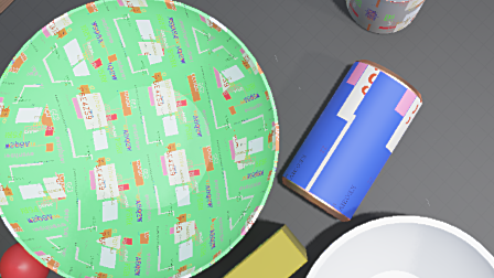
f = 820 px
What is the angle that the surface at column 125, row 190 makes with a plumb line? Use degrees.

90

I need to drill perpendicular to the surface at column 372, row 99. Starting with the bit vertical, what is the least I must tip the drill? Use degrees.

7

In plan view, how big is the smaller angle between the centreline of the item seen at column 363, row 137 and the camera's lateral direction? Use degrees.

57

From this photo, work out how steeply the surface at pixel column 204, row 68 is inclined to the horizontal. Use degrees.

47

